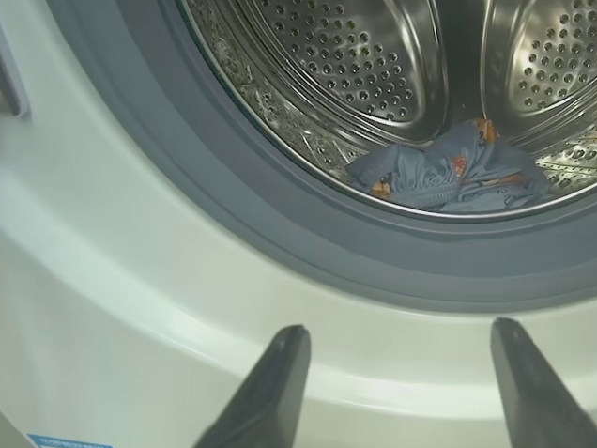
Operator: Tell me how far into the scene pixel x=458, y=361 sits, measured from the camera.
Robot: 26.5 cm
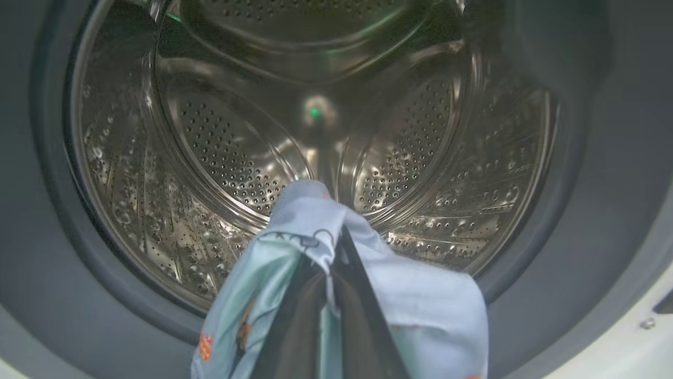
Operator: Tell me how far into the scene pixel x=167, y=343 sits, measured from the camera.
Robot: 18.2 cm
